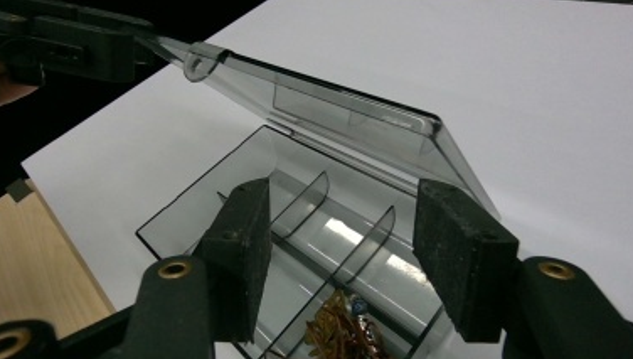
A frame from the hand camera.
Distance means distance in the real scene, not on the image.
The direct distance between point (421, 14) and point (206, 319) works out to 46.4 centimeters.
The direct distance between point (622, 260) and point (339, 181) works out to 16.9 centimeters.
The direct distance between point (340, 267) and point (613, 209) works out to 17.0 centimeters.
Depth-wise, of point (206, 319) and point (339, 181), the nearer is point (206, 319).
